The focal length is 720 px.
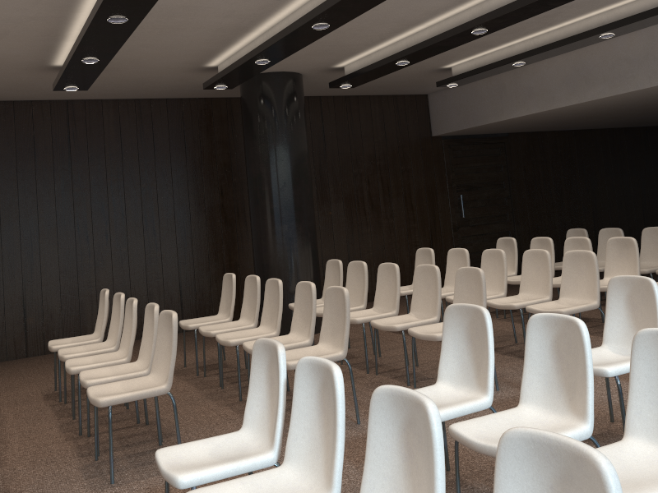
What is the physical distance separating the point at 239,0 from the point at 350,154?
18.4 ft

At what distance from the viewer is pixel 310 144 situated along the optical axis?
418 inches

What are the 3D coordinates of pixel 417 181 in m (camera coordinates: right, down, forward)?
(1.41, -1.04, 11.46)

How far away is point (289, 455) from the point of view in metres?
2.99

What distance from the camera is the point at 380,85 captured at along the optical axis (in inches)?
401

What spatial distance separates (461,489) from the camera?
12.7 ft

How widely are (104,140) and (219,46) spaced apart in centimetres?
307

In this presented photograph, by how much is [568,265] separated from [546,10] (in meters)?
2.26

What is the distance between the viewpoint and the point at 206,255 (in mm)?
9955

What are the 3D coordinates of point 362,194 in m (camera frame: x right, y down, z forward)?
(0.51, -0.80, 11.01)

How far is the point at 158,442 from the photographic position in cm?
512

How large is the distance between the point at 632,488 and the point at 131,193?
7.98 m

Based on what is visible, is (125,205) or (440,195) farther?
(440,195)

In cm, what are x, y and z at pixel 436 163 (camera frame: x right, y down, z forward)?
(174, -134, 1162)

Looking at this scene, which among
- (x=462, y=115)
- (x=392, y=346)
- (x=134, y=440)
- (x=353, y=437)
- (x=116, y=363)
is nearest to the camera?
(x=353, y=437)

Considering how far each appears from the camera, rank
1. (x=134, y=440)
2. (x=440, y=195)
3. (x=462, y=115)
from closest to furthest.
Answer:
(x=134, y=440)
(x=462, y=115)
(x=440, y=195)

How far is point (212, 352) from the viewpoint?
823cm

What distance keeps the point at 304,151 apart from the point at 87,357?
3.84 m

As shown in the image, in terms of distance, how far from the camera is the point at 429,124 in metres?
11.6

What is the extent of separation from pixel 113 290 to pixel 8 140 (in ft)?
7.52

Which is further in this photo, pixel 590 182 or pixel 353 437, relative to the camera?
pixel 590 182

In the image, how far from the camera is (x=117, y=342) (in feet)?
20.3
